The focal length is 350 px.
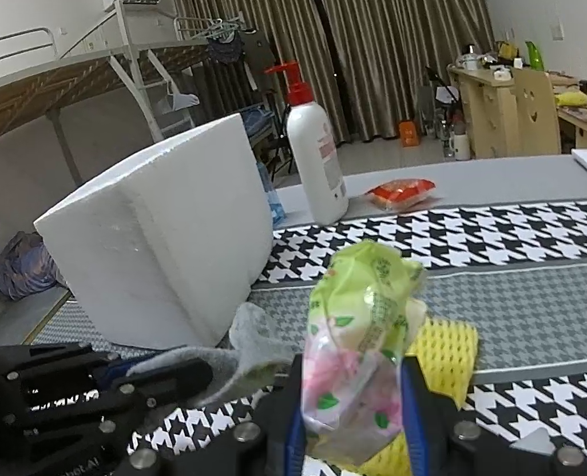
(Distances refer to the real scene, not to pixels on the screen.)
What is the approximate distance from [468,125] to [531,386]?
2.78 meters

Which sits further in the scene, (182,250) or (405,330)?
(182,250)

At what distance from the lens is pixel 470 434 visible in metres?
0.07

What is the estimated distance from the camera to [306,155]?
391 mm

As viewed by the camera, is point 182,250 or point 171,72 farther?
point 171,72

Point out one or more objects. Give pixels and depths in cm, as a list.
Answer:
- green tissue pack (361, 337): 10.1 cm

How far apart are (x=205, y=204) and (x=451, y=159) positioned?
107.82 inches

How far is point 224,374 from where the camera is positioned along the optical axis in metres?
0.17

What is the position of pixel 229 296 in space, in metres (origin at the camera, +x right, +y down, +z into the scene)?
(-0.058, 0.051, 0.311)

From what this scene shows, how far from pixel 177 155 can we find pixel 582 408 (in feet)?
1.07

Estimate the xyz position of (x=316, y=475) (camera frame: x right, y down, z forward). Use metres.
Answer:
(0.008, 0.129, 0.161)

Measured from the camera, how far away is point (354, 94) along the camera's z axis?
357.1cm

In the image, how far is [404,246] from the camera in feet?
1.10

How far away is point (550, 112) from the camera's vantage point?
0.77 metres

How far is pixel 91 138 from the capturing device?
8.558ft

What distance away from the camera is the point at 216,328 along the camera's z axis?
0.942 feet

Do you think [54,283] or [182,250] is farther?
[54,283]

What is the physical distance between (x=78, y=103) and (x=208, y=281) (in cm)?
308.5
